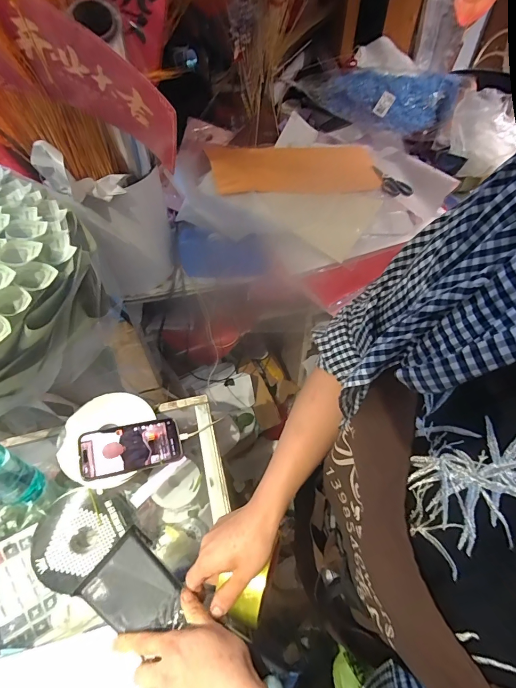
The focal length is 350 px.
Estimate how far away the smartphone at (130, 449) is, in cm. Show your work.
Edge pixels: (79, 459), (180, 437)
True size across the line of sight ≈ 16.2 cm
Apparent size = √((180 - 79)² + (459 - 437)²) = 103 px
Distance = focal length · true size / apparent size = 350 · 16.2 / 103 = 55.0 cm
